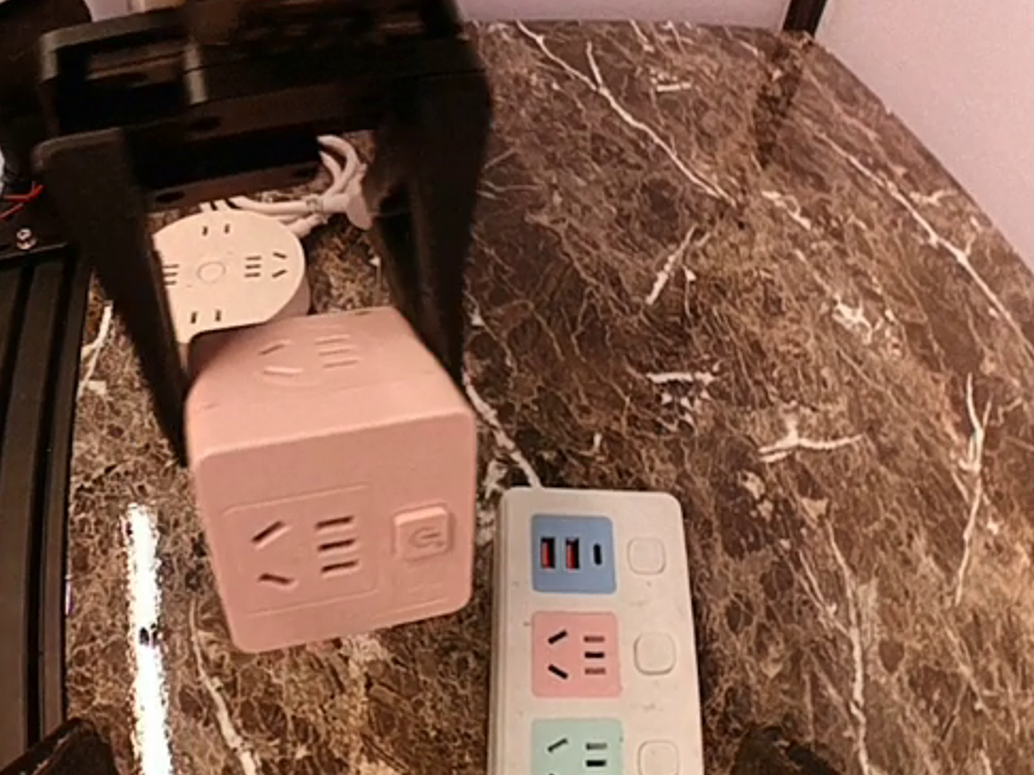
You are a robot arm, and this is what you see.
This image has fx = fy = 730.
Prompt: If the pink cube seen at <326, 477> were shoved to the left across the picture, would it head toward the middle or the edge?
Response: the edge

Prompt: If one person said the strip is left of the pink cube seen at <326, 477> and another said the pink cube seen at <326, 477> is left of the strip, which claim would be wrong, the second claim or the first claim?
Response: the first claim

Prompt: Suppose you list the objects from nearest to farthest relative to the camera. Is the strip listed earlier than the pink cube seen at <326, 477>?
Response: no

Prompt: In a camera frame with z pointing forward, is the z-offset from the pink cube seen at <326, 477> to the strip positive or negative?
Response: positive

